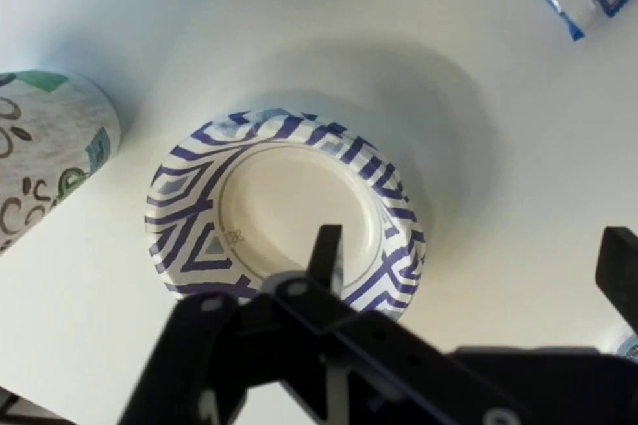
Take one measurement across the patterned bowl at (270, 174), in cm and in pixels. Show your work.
Real size ≈ 13.8 cm
Opposite edges: (148, 195), (416, 221)
Apparent size = √((416 - 148)² + (221 - 195)²) = 269 px
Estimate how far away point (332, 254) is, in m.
0.13
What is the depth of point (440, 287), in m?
0.30
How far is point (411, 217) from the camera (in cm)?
24.4
